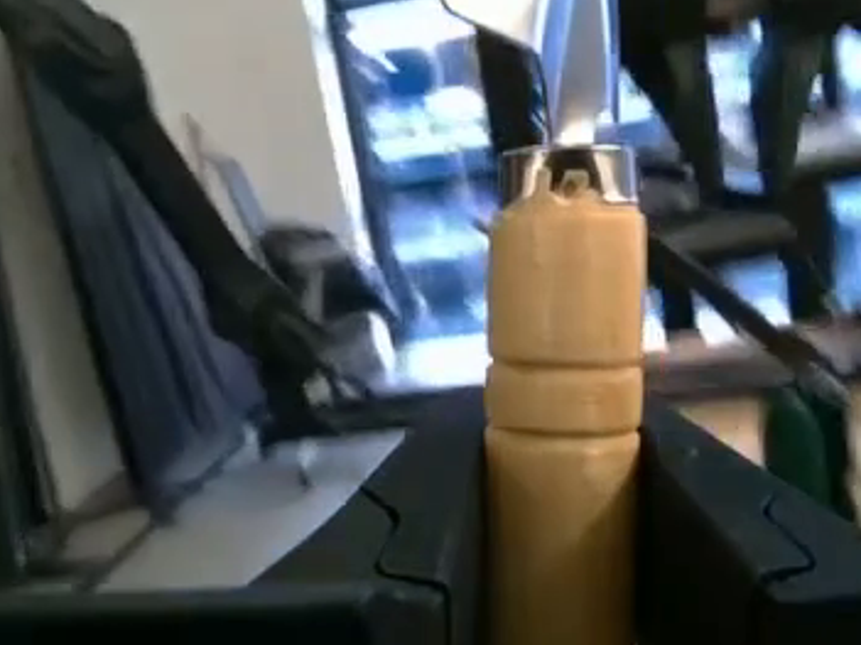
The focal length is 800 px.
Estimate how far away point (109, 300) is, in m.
2.535
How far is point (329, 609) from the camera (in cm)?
3.5
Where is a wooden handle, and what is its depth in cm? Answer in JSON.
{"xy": [565, 381], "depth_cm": 8.4}
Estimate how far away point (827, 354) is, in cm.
68.1
